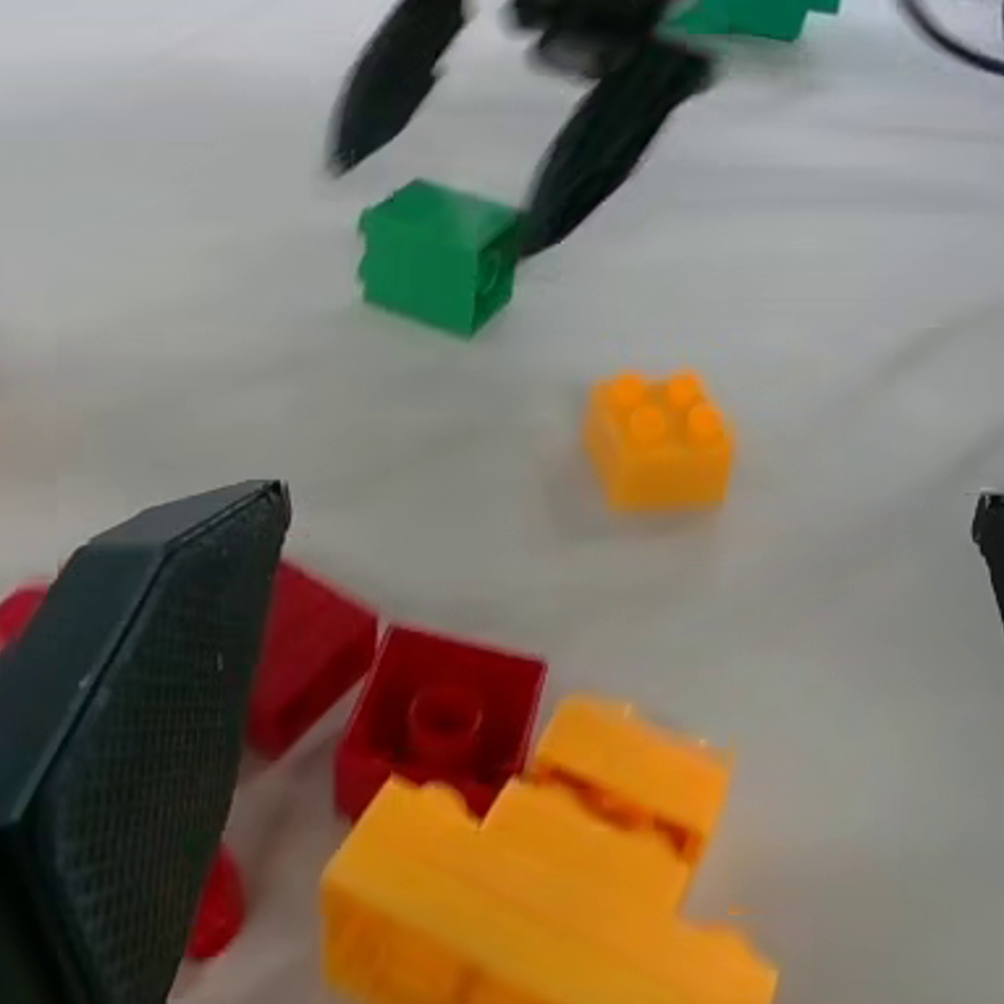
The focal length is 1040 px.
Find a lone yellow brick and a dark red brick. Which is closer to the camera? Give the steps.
Lone yellow brick: at (656, 436), depth ≈ 25.9 cm
Dark red brick: at (436, 716), depth ≈ 18.8 cm
Compare the depths: 18.8 < 25.9
Answer: dark red brick
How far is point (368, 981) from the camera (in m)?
0.151
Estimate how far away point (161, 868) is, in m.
0.071
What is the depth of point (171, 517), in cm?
8.5
